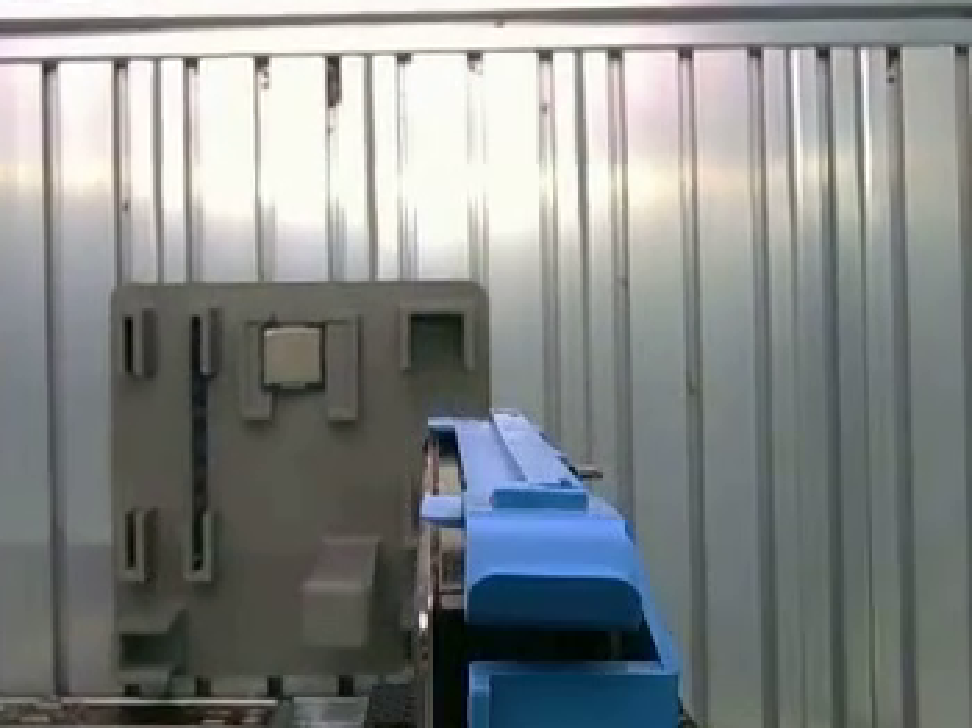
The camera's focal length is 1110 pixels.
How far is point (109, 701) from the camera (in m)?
0.603
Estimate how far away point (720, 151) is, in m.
0.625
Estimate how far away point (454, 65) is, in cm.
62.3
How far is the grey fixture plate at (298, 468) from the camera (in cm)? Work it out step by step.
True span ≈ 21.7 cm
Edge pixels: (301, 284), (301, 676)
Span in pixels = 676 - 284 = 392 px
Distance = focal length · true span / span in pixels = 1110 · 21.7 / 392 = 61.4 cm
